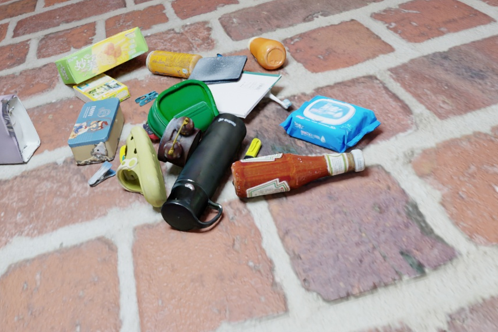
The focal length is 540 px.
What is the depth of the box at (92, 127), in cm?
112.5
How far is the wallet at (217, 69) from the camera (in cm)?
118.8
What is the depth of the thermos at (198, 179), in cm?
90.8
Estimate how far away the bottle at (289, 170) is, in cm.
85.2
